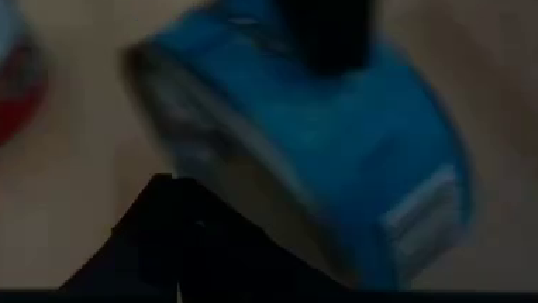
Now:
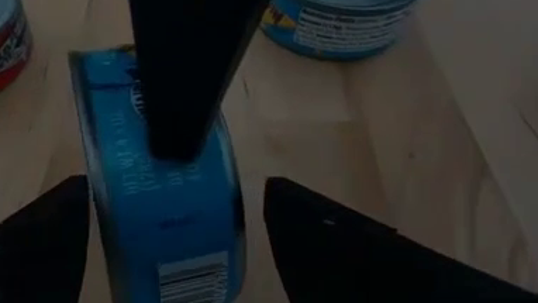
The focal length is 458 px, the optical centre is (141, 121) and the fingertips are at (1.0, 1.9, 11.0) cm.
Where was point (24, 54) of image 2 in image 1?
[43, 65]
